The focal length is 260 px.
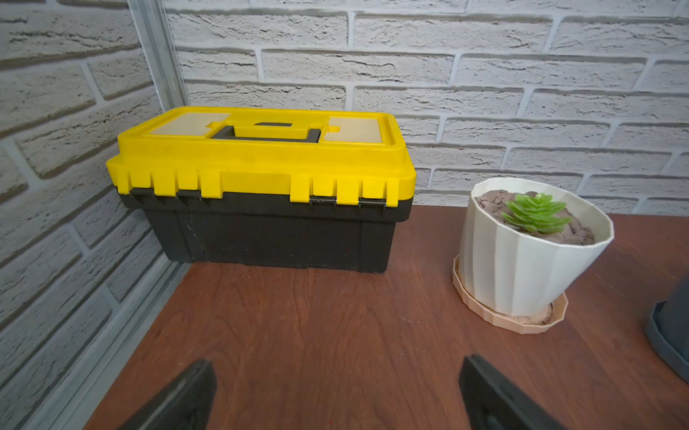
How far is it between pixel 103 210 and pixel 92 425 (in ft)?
0.71

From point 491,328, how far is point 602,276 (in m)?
0.23

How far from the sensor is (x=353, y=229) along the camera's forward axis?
324 millimetres

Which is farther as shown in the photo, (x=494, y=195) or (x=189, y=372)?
(x=494, y=195)

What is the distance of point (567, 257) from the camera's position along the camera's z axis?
251 mm

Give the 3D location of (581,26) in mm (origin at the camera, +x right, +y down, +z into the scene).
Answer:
(364, -271, 412)

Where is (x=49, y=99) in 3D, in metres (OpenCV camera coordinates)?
(-0.294, -0.108, 0.254)

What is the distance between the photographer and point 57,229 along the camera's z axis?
26.7 centimetres

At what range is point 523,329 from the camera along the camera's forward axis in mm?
305

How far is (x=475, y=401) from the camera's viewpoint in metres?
0.09

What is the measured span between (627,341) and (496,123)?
13.69 inches

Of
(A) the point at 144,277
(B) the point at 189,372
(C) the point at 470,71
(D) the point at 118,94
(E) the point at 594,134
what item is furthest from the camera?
(E) the point at 594,134

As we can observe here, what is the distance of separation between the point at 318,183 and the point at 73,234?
0.28 m

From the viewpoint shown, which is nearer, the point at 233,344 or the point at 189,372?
the point at 189,372

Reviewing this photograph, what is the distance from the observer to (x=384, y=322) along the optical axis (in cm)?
32.0

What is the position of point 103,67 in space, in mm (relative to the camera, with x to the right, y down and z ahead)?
(-293, -168, 313)

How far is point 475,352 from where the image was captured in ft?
0.97

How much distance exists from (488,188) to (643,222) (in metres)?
0.43

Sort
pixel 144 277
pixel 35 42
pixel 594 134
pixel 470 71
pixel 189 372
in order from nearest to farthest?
pixel 189 372
pixel 35 42
pixel 144 277
pixel 470 71
pixel 594 134

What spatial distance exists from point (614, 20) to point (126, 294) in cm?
80.4

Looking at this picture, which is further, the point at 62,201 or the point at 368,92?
the point at 368,92

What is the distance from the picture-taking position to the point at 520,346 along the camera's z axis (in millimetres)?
302

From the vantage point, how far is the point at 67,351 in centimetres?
27.7
